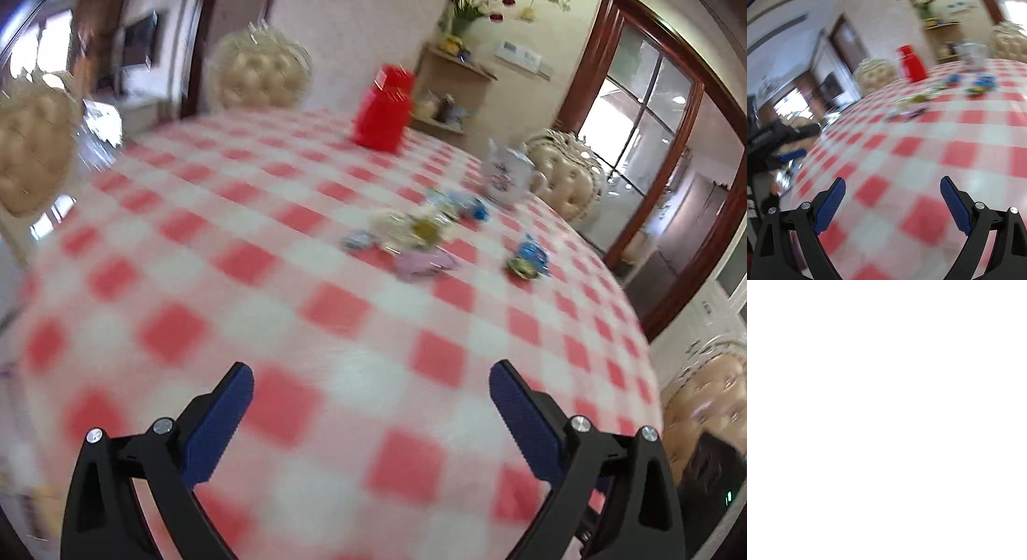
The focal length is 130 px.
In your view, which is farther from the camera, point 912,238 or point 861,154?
point 861,154

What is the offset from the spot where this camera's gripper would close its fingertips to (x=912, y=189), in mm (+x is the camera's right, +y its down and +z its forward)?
(31, 34, 53)

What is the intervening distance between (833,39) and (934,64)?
2446mm

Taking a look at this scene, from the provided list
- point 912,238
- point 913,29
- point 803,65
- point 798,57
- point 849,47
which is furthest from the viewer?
point 803,65

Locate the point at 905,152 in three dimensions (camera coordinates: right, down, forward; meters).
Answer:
(0.037, 0.026, 0.257)

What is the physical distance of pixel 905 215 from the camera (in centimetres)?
15.2

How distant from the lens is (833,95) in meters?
4.025

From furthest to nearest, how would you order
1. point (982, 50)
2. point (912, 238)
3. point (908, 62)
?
point (908, 62) > point (982, 50) > point (912, 238)

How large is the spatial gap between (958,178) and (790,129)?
0.218 meters

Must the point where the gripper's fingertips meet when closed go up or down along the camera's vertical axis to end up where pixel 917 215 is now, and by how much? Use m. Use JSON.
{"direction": "down", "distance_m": 0.057}

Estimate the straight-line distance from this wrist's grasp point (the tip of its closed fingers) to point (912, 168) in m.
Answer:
0.095

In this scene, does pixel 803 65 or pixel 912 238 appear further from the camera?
pixel 803 65

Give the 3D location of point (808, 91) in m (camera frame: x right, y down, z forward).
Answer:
(-3.296, -2.006, 4.554)

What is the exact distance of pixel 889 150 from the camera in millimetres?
292

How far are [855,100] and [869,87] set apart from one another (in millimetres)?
1952

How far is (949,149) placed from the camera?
209 millimetres

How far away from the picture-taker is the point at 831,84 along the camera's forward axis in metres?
3.587

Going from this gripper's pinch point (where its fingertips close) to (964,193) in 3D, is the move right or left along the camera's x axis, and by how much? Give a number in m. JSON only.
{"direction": "right", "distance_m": 0.048}

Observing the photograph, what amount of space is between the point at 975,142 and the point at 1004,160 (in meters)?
0.064

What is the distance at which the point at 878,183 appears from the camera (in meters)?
0.225

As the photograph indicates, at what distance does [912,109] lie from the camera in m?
0.368

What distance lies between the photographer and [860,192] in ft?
0.739

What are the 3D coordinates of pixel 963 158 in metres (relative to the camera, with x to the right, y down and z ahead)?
(0.117, 0.029, 0.178)

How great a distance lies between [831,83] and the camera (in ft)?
11.553

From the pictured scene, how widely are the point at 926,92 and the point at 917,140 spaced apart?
0.244 metres

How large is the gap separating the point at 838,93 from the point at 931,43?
3261 mm
